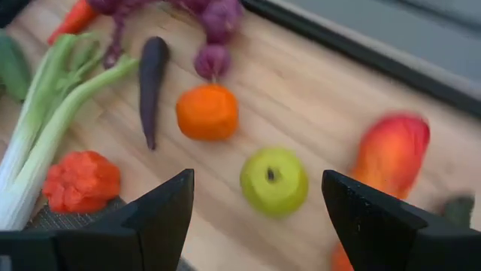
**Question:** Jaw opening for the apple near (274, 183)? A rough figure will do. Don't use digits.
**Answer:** Seven centimetres.

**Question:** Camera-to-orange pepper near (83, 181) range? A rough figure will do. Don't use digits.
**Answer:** Twenty-eight centimetres.

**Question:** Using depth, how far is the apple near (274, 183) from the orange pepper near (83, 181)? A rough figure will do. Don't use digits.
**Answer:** Twenty-two centimetres.

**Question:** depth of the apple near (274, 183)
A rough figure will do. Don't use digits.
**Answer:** Twenty-three centimetres.

